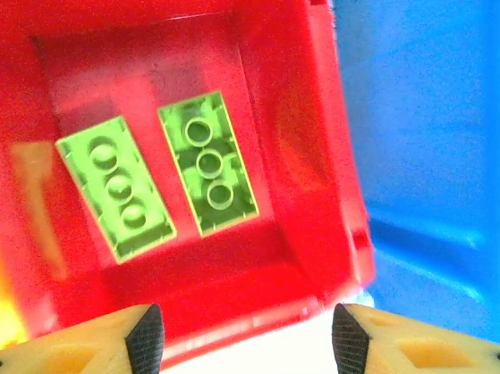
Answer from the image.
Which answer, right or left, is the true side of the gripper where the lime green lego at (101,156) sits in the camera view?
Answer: Left.
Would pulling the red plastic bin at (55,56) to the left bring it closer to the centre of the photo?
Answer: No.
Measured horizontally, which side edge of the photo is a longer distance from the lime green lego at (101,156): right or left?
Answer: Right.
